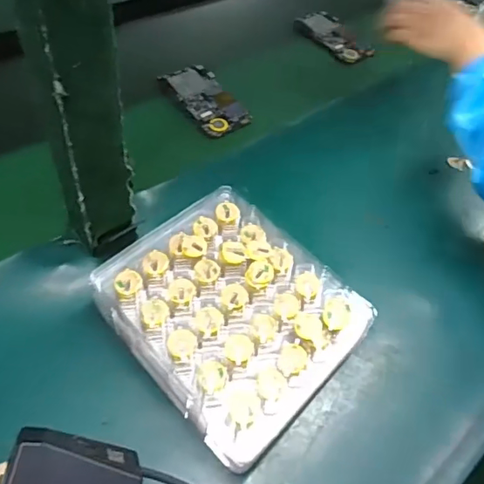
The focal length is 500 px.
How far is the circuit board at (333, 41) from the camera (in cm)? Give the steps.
Edges: (304, 15), (365, 59)
Actual span ≈ 11.7 cm
Apparent span = sqrt((365 - 304)^2 + (59 - 15)^2) = 75 px
Distance = focal length * actual span / apparent span = 500 * 11.7 / 75 = 78.0 cm
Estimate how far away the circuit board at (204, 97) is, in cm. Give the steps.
Edges: (178, 70), (232, 132)
Actual span ≈ 10.5 cm
Apparent span = sqrt((232 - 178)^2 + (132 - 70)^2) = 82 px
Distance = focal length * actual span / apparent span = 500 * 10.5 / 82 = 64.0 cm
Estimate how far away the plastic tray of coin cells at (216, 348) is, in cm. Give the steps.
Edges: (125, 248), (307, 405)
Actual span ≈ 18.3 cm
Apparent span = sqrt((307 - 125)^2 + (405 - 248)^2) = 240 px
Distance = focal length * actual span / apparent span = 500 * 18.3 / 240 = 38.1 cm
